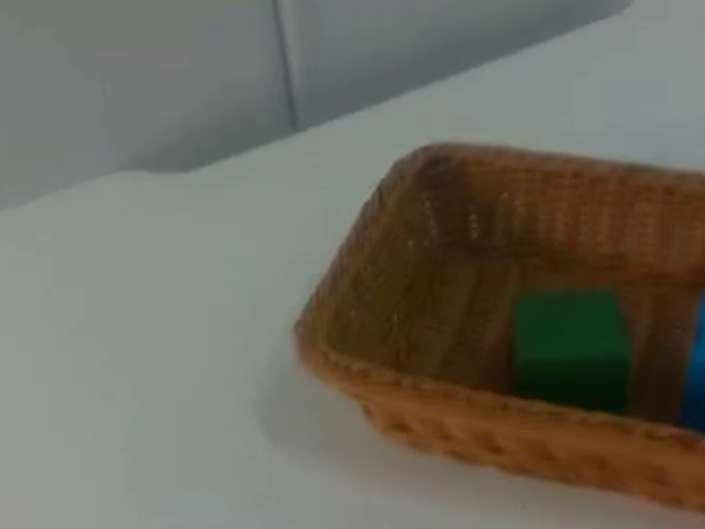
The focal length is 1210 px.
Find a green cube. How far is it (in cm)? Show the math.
Position in the image: (571, 352)
Edge pixels: (514, 351), (628, 351)
Apparent span = 628 − 514 = 114 px
Real span ≈ 5.0 cm
Depth = focal length × real span / apparent span = 1210 × 5.0 / 114 = 53.1 cm
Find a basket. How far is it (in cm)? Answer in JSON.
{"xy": [467, 227], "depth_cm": 67.1}
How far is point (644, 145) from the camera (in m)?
0.758
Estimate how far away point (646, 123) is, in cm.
77.5
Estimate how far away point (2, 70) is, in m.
0.720
